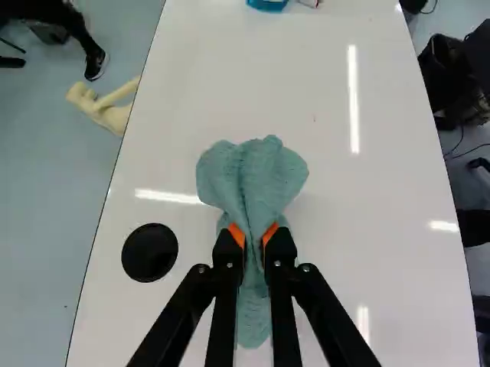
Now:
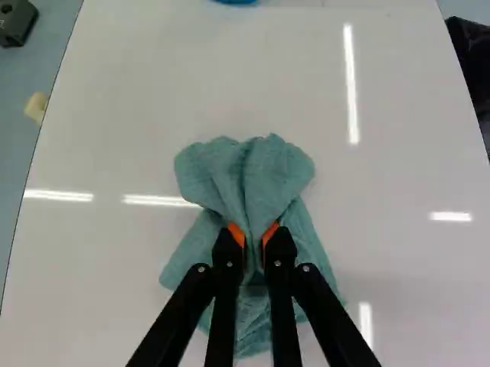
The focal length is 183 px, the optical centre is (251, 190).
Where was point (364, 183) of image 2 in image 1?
[341, 124]
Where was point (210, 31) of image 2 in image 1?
[249, 34]
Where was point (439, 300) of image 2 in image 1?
[385, 189]
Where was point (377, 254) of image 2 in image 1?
[347, 162]
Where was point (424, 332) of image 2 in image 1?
[376, 206]
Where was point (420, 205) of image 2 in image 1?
[376, 137]
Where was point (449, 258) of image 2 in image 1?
[393, 167]
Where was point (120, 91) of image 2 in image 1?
[192, 65]
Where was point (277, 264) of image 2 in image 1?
on the gripper
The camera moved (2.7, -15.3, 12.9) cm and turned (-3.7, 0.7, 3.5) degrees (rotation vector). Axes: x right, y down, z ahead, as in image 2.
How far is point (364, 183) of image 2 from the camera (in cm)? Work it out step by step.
Match in image 1: (341, 124)
Lens distortion: small
Corrected for the turn = (341, 124) rotated by (3.7, -0.7, -3.5) degrees = (336, 105)
Disparity in y = 105 - 183 = -78 px
Pixels from centre = 105 - 190 = -85 px
Depth = (focal length * move down - pixels from centre * move ahead) / disparity = (183 * (-15.3) - (-85) * 12.9) / (-78) = (-2799.9 - (-1096.5)) / (-78) = -1703.4 / (-78) = 21.8 cm
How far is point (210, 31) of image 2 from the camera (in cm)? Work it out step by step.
Match in image 1: (249, 34)
Lens distortion: small
Corrected for the turn = (249, 34) rotated by (3.7, -0.7, -3.5) degrees = (236, 13)
Disparity in x = 236 - 210 = 26 px
Pixels from centre = 236 - 251 = -15 px
Depth = (focal length * move right - pixels from centre * move ahead) / disparity = (183 * 2.7 - (-15) * 12.9) / 26 = (494.1 - (-193.5)) / 26 = 687.6 / 26 = 26.4 cm
